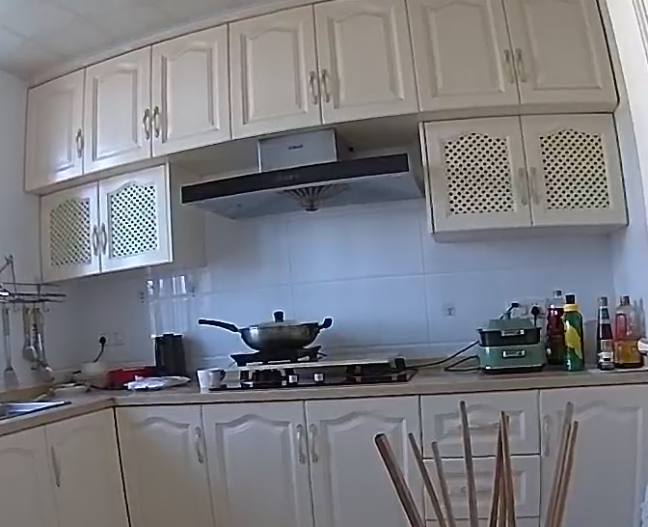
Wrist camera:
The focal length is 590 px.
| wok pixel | (278, 334) |
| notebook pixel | No notebook in view |
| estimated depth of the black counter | Not found |
